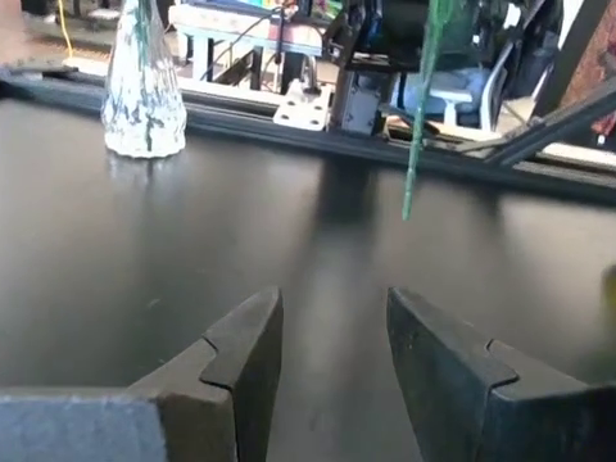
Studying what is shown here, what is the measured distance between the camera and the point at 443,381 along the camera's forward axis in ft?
0.243

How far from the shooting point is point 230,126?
422 mm

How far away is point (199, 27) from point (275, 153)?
1206 millimetres

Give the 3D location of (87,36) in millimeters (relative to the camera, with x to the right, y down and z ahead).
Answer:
(-2101, -1855, 3917)

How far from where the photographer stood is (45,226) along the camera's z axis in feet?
0.801

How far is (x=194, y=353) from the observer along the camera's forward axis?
0.221 ft

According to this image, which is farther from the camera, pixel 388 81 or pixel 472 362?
pixel 388 81

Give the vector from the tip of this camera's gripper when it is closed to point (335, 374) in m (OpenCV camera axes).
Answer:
(0.004, 0.043, 0.074)

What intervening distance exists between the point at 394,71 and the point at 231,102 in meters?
0.193

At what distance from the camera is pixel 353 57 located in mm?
365

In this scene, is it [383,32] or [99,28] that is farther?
[99,28]

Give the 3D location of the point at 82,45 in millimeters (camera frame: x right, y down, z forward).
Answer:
(-2072, -1705, 3772)

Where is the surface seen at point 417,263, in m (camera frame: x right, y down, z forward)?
(0.070, 0.021, 0.269)

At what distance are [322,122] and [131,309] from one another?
0.942 feet

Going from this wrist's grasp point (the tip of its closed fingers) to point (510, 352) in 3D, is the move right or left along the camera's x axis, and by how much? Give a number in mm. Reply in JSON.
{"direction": "right", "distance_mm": 26}

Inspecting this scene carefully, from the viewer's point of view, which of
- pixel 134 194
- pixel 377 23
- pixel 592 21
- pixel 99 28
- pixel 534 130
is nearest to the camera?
pixel 134 194

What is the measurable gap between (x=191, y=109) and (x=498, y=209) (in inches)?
12.08

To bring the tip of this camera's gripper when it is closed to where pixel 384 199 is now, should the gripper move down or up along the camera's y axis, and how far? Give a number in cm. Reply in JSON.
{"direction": "up", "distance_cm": 4.6}

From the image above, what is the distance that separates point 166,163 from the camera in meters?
0.340

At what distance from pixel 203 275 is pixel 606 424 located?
0.678 feet

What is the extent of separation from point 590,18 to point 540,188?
354.0 cm

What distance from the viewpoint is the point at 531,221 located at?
35.0 centimetres

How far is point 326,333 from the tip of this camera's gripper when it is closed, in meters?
0.100

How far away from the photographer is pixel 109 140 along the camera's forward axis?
347 mm

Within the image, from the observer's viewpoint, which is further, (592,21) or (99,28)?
(99,28)

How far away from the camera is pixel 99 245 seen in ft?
0.775

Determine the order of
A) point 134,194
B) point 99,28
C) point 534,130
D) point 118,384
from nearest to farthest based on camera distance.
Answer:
1. point 118,384
2. point 134,194
3. point 534,130
4. point 99,28
